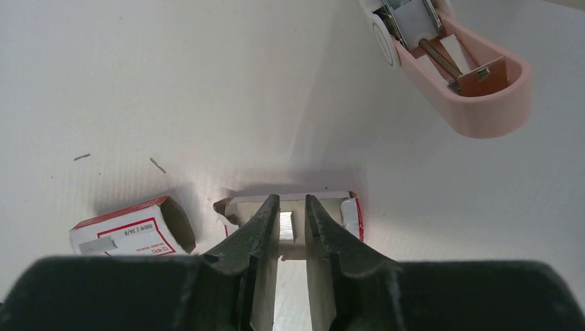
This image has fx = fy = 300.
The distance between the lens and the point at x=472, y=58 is 0.103 m.
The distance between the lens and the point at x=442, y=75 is 0.107 m.
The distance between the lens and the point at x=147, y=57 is 0.162 m.
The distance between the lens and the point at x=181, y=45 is 0.157 m.
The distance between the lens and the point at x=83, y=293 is 0.031 m.
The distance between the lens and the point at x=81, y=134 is 0.181 m.
